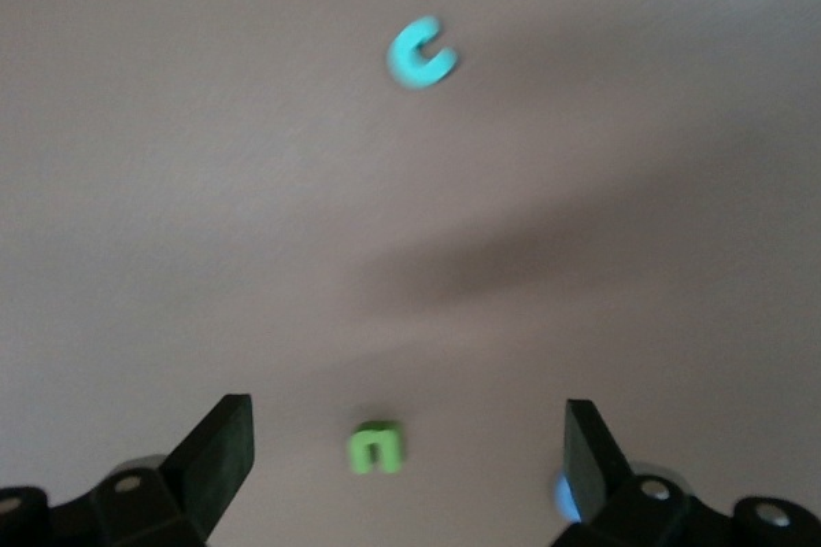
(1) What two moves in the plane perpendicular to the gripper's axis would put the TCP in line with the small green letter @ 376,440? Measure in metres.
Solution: 0.024 metres left and 0.058 metres down
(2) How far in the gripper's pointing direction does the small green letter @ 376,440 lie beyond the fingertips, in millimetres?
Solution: 102 millimetres
